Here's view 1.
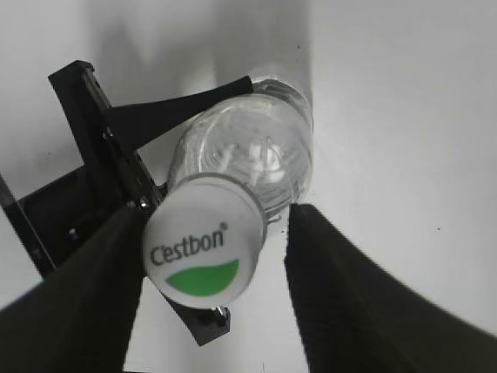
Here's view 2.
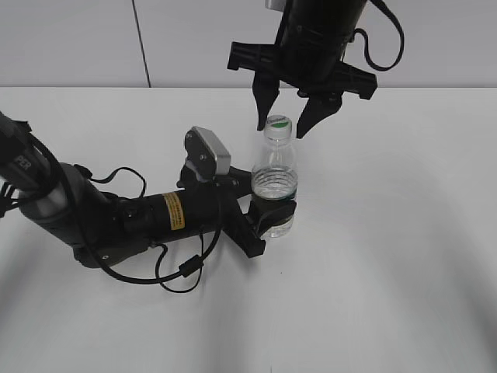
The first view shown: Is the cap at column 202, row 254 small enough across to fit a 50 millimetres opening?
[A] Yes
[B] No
A
